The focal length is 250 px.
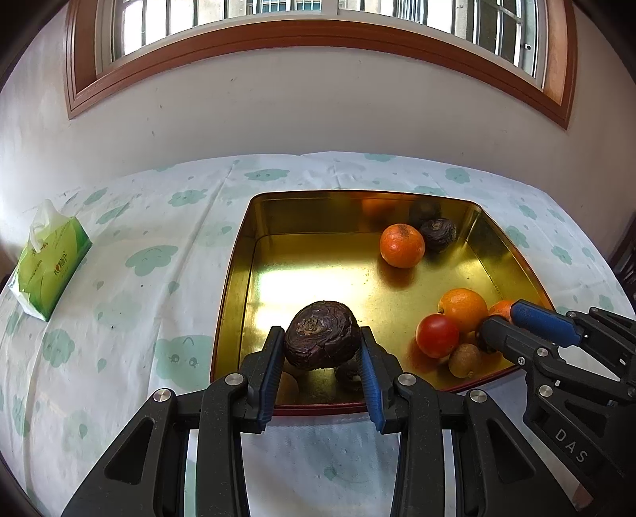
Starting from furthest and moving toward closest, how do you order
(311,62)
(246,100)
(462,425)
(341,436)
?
1. (246,100)
2. (311,62)
3. (341,436)
4. (462,425)

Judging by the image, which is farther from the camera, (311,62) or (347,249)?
(311,62)

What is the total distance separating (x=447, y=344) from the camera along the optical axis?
0.138 metres

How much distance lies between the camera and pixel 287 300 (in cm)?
19.0

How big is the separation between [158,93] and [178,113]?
0.086 m

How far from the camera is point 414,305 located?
19.0 centimetres

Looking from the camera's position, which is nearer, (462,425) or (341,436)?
(462,425)

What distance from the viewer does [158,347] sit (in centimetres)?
15.0

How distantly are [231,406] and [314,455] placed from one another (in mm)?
82

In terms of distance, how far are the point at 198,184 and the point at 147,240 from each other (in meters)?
0.134

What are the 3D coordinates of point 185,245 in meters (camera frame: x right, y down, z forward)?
(-0.143, -0.025, 0.232)

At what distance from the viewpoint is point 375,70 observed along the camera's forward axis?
0.384 metres

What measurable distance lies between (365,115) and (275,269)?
0.445 meters

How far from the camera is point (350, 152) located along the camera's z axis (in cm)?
40.5

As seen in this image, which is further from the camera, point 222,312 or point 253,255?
point 253,255

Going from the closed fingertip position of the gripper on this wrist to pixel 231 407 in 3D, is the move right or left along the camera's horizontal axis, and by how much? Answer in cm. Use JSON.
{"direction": "left", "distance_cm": 2.8}

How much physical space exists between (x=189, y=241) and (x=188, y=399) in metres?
0.207

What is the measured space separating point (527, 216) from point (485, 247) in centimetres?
24.3

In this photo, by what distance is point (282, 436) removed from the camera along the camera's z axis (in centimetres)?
11.9

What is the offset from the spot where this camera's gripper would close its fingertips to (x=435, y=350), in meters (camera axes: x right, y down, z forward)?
(0.075, 0.018, 0.010)

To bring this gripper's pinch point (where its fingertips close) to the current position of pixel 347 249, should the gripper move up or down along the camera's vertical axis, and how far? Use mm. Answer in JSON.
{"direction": "up", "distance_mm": 53}

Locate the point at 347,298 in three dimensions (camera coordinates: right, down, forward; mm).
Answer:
(22, 23, 193)

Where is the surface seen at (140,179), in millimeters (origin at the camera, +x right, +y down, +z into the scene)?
(-353, -177, 362)

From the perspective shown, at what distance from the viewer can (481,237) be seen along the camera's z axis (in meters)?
0.221

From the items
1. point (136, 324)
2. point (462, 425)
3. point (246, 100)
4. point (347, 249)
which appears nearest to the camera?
point (462, 425)

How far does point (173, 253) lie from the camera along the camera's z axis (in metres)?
0.223

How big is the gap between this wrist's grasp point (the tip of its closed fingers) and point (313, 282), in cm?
7.6
